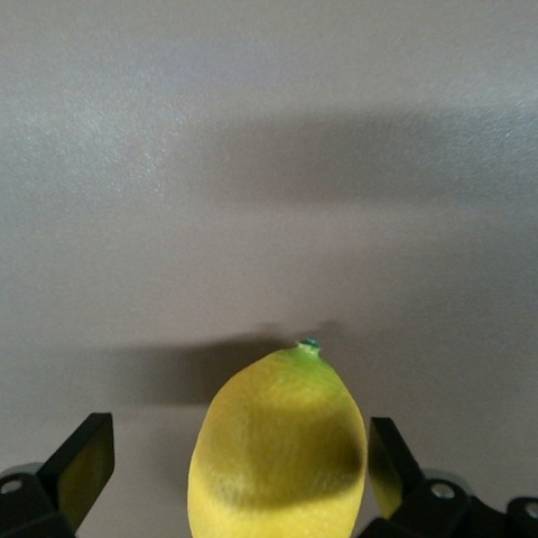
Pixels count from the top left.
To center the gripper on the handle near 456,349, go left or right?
No handle visible.
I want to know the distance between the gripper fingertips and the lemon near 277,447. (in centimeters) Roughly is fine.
4
